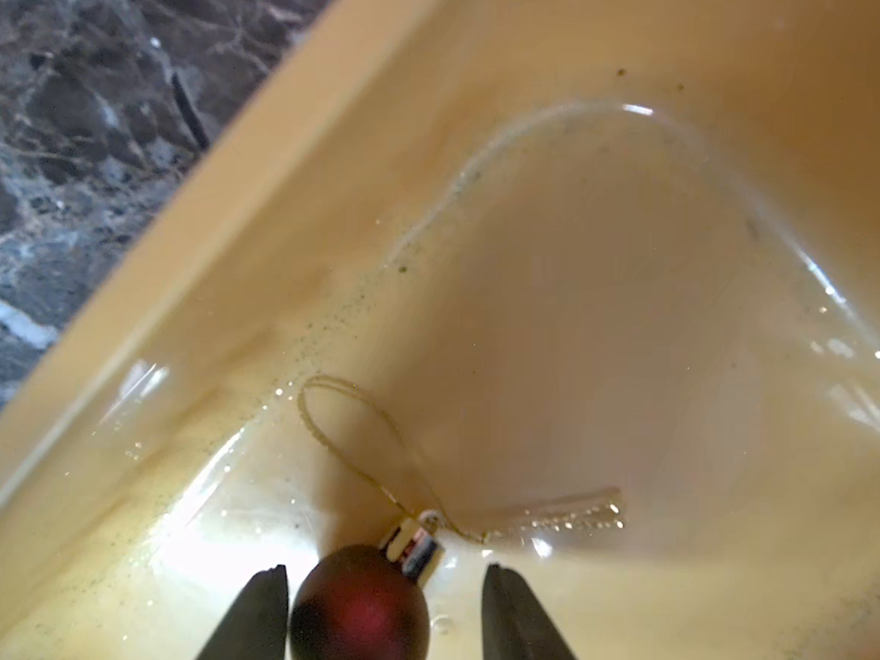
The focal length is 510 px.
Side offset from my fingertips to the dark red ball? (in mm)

4 mm left

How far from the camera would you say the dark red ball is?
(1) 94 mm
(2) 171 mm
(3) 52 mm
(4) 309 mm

(1) 94 mm

